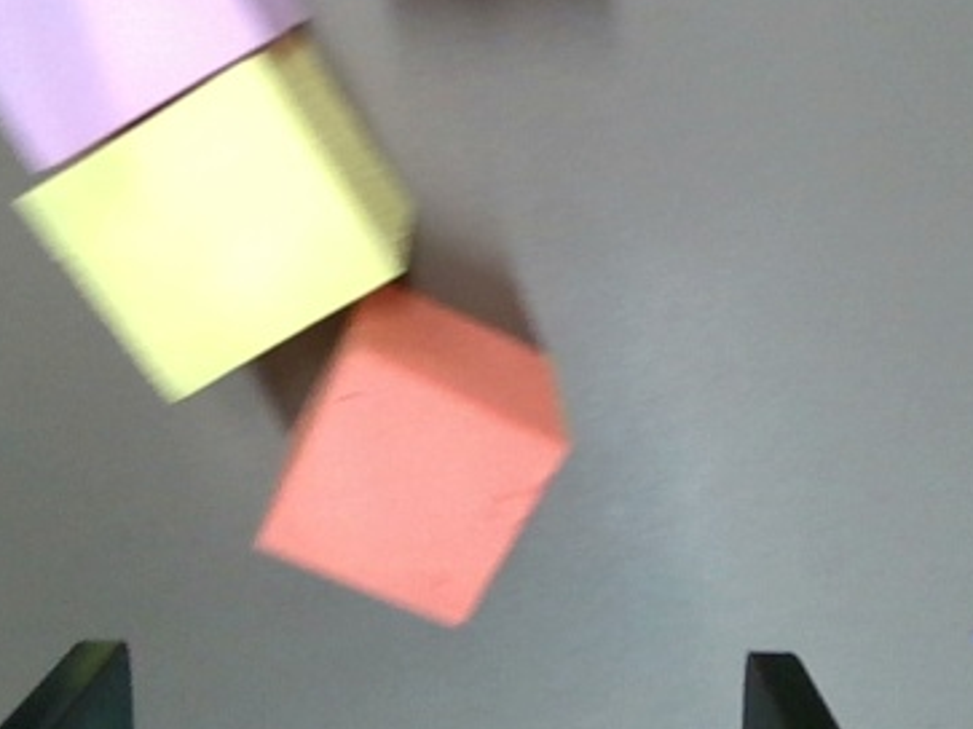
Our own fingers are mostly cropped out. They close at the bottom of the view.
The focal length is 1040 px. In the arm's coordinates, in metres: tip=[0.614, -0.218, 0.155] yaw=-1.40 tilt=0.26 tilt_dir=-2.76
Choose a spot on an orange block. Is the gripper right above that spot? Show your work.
Orange block: pixel (432, 432)
Going straight down, the gripper lands at: (440, 425)
Offset right in the picture ≈ -0.001 m
Offset up in the picture ≈ -0.002 m
Picture right, in the arm's axes = (cos(yaw), sin(yaw)) = (cos(-1.40), sin(-1.40)) = (0.170, -0.985)
Picture up, in the arm's axes = (-sin(yaw), cos(yaw)) = (0.985, 0.170)
Move = offset right · picture right + offset up · picture up = -0.001 · (0.170, -0.985) + (-0.002) · (0.985, 0.170) = (-0.002, 0.001) m
New position = tip + move = (0.614, -0.218) + (-0.002, 0.001) = (0.612, -0.217) m
Length of the move = √((-0.002)² + 0.001²) = 0.002 m
Lined up (within 0.02 m)? 0.002 < 0.02, so yes
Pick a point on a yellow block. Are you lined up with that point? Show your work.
Yellow block: pixel (237, 218)
Going straight down, the gripper lands at: (440, 425)
Offset right in the picture ≈ -0.044 m
Offset up in the picture ≈ 0.055 m
Picture right, in the arm's axes = (cos(yaw), sin(yaw)) = (cos(-1.40), sin(-1.40)) = (0.170, -0.985)
Picture up, in the arm's axes = (-sin(yaw), cos(yaw)) = (0.985, 0.170)
Move = offset right · picture right + offset up · picture up = -0.044 · (0.170, -0.985) + 0.055 · (0.985, 0.170) = (0.047, 0.053) m
New position = tip + move = (0.614, -0.218) + (0.047, 0.053) = (0.661, -0.165) m
Length of the move = √(0.047² + 0.053²) = 0.071 m
Lined up (within 0.02 m)? 0.071 ≥ 0.02, so no
